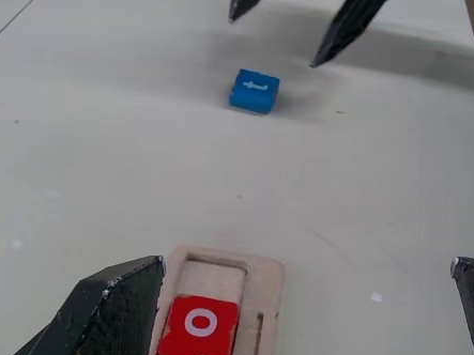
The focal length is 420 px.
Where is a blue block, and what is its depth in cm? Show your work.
Pixel: (255, 90)
Opposite edges: (234, 86), (275, 97)
Span in the image = √((275 − 234)² + (97 − 86)²) = 42 px
Actual span ≈ 3.0 cm
Distance from the camera = focal length × actual span ÷ span in the image = 420 × 3.0 ÷ 42 = 30.0 cm
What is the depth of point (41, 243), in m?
0.216
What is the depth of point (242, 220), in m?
0.240
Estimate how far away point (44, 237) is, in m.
0.218
